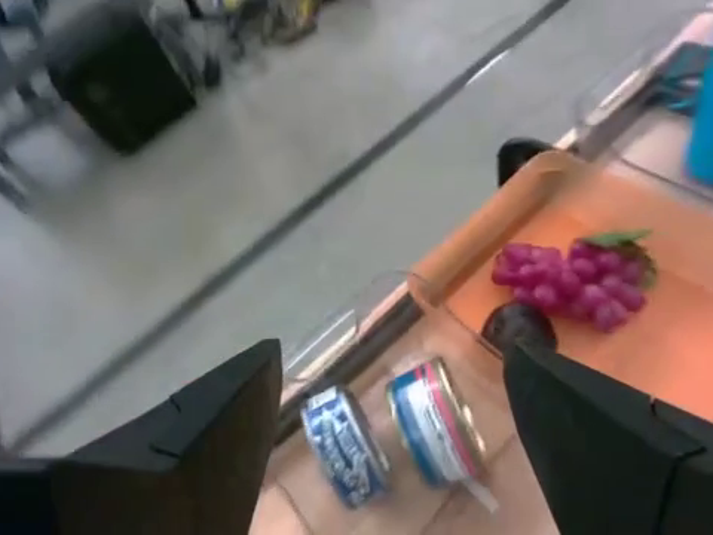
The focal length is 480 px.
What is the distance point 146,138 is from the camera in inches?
97.09

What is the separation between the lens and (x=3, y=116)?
8.494 ft

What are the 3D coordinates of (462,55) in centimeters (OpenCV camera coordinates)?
(46.2, -92.3, 210.1)

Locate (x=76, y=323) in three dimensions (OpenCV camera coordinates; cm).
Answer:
(-112.4, 22.4, 190.4)

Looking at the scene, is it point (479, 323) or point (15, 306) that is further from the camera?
point (15, 306)

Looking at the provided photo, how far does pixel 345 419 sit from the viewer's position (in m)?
0.317

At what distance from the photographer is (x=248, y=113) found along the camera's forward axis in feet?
7.768

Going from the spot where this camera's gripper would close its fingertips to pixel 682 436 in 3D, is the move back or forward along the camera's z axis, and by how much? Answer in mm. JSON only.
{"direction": "back", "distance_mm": 46}

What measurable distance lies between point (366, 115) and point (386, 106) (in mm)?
96

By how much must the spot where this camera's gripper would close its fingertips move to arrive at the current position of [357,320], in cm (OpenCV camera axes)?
(-0.9, 2.1, 26.2)

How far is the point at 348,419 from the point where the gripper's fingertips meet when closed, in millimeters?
222

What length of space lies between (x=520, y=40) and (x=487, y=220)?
76.72 inches

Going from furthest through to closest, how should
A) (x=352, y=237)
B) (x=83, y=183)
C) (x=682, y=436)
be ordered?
(x=83, y=183), (x=352, y=237), (x=682, y=436)

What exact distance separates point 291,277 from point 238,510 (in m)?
1.625

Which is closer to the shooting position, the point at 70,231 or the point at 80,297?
the point at 80,297

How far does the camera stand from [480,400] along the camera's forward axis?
38.3cm

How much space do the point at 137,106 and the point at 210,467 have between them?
264.2 cm

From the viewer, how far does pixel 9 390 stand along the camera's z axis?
1810 millimetres

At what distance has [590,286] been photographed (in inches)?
14.24

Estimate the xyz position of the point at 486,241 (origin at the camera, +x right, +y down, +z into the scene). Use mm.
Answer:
(115, -23, 429)

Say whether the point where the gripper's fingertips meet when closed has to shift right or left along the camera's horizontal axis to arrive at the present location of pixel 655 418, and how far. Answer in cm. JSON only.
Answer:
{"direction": "right", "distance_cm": 3.4}

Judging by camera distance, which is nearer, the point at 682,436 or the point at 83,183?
the point at 682,436

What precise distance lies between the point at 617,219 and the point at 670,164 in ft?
0.297

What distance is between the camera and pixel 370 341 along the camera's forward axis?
1.399 feet

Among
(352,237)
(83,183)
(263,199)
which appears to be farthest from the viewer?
(83,183)

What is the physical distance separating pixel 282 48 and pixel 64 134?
4.701 feet

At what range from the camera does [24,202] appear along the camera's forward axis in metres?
2.580
